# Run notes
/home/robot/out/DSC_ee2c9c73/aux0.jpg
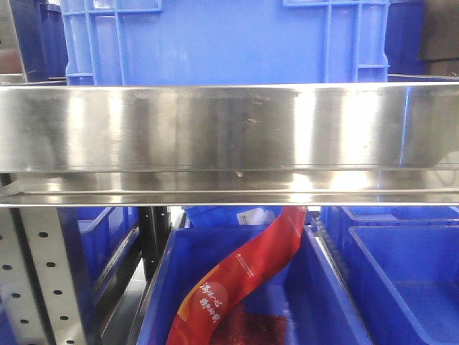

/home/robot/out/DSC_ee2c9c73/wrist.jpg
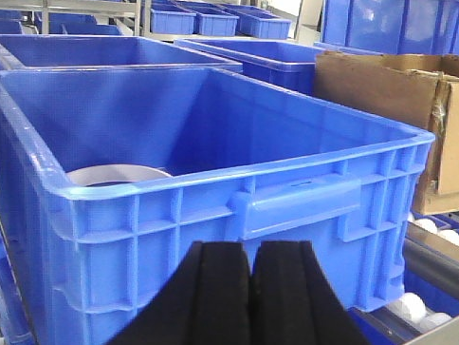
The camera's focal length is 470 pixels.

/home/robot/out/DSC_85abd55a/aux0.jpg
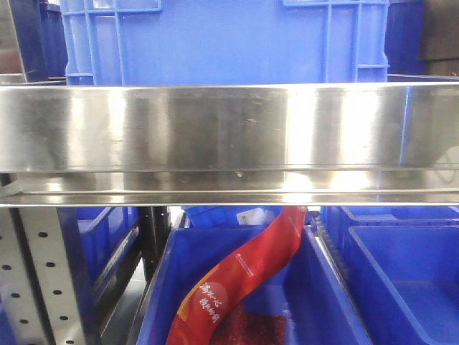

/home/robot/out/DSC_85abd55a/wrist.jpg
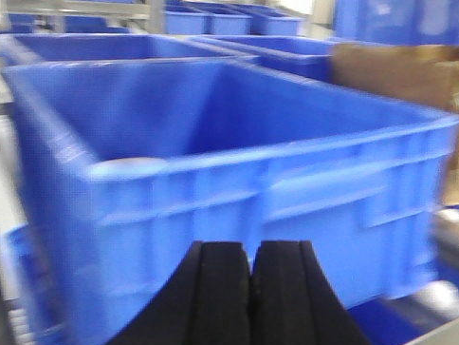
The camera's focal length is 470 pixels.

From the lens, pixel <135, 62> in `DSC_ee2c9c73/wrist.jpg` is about 44.3 inches away.
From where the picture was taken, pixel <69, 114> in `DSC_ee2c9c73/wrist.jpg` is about 25.0 inches away.
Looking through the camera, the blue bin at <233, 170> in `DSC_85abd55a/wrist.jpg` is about 11.3 inches away.
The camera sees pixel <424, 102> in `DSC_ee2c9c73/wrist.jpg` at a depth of 24.4 inches.
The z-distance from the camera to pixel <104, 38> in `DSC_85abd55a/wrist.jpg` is 42.0 inches.
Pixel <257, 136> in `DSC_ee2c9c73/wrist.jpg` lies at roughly 24.9 inches from the camera.
